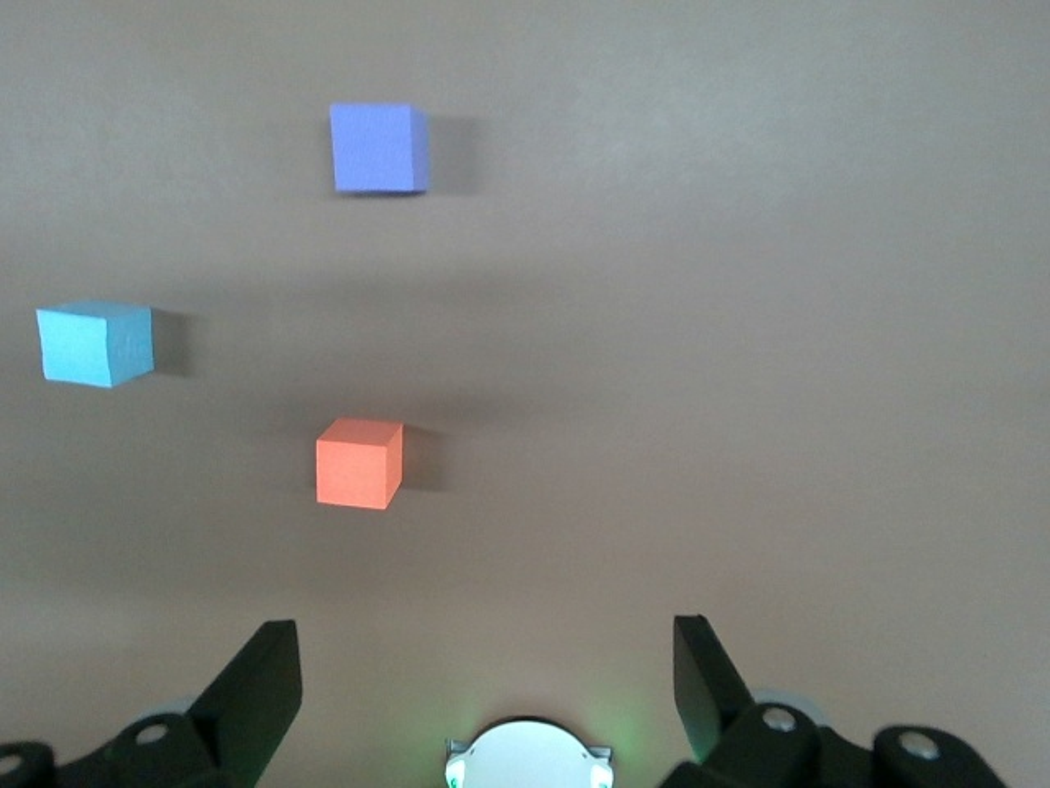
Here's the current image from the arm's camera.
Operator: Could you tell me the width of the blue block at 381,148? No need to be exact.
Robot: 7 centimetres wide.
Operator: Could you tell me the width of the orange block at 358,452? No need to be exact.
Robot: 7 centimetres wide.
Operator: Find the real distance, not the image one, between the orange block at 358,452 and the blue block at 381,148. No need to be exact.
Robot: Roughly 25 centimetres.
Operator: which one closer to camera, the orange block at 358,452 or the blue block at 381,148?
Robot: The closer one is the blue block.
